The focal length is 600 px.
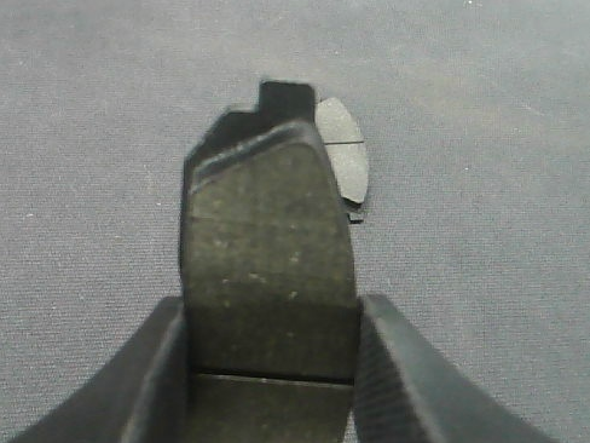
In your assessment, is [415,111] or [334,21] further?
[334,21]

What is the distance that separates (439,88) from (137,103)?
248 mm

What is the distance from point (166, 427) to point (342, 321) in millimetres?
39

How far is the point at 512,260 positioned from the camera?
409 millimetres

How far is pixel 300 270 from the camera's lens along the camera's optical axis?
0.11 m

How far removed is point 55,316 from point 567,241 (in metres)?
0.34

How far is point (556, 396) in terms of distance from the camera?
0.36 meters

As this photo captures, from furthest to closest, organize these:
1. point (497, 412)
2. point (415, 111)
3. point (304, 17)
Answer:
point (304, 17) → point (415, 111) → point (497, 412)

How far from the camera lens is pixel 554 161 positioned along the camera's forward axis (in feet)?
1.54

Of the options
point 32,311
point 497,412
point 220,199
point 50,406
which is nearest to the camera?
point 497,412

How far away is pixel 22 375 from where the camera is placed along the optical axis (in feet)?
1.05

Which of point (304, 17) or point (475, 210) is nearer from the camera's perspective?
point (475, 210)

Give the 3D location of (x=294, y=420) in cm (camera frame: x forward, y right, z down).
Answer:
(12.4, 0.0, 4.0)

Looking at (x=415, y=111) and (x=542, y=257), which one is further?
(x=415, y=111)

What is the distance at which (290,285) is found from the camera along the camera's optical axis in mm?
115

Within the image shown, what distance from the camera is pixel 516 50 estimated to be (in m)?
0.55

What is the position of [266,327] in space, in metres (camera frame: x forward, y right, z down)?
(0.116, -0.006, 0.020)

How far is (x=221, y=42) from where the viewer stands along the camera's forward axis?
49.3cm

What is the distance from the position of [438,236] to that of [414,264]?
1.20 inches

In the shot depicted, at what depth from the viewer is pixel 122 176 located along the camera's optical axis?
400 millimetres

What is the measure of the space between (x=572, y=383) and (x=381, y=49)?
0.30 metres

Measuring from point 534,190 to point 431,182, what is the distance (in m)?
0.08

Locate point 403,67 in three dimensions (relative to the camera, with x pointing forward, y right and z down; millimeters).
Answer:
(510, 93, -133)
